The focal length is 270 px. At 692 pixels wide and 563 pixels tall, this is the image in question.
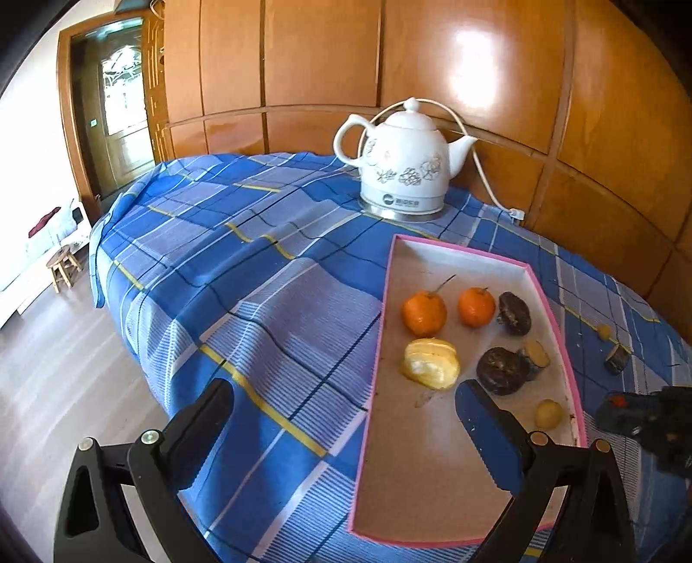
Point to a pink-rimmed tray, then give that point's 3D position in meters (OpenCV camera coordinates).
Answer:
(395, 419), at (0.038, 0.087, 0.182)

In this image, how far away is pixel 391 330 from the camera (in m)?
0.241

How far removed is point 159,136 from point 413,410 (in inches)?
107.83

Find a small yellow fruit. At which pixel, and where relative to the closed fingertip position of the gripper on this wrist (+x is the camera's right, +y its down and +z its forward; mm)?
(548,414), offset (168, 58, 25)

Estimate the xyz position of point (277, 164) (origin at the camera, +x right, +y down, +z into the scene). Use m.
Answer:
(-0.181, -0.373, 0.636)

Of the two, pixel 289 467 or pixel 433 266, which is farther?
pixel 433 266

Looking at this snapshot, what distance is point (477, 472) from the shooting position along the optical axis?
14.8cm

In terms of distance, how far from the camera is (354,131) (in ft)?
1.824

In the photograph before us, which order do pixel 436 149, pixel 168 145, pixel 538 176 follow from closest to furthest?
pixel 436 149
pixel 538 176
pixel 168 145

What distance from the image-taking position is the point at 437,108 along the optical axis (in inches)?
16.35

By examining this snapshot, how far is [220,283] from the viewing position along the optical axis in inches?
10.27

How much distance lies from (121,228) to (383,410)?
0.627 meters

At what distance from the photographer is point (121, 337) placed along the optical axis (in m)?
0.298

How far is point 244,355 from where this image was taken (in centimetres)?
20.3

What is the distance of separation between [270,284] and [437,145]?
1.040 feet

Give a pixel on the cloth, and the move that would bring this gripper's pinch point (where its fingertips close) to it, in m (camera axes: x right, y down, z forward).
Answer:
(242,277), offset (-0.112, -0.062, 0.150)

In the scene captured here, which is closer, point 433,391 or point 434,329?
point 433,391

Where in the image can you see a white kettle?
(404,162)

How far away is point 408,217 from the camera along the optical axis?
15.82 inches

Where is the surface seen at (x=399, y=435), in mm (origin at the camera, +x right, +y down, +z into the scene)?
(40, 97, 173)

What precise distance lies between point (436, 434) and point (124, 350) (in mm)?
1201

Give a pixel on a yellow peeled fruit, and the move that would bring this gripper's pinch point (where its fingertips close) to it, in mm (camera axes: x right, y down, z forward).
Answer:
(430, 363), offset (66, 12, 63)
